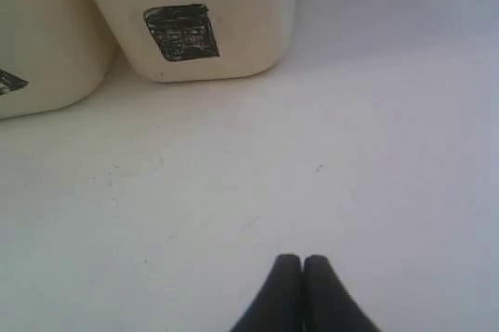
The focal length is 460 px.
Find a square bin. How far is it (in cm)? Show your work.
Position in the image: (185, 31)
Opposite edges: (107, 21), (292, 21)
Span in pixels = 292 − 107 = 185 px
Physical span ≈ 16.5 cm
Depth = focal length × physical span / span in pixels = 460 × 16.5 / 185 = 41.0 cm
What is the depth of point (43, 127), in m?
0.428
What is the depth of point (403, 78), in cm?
39.3
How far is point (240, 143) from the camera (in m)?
0.370
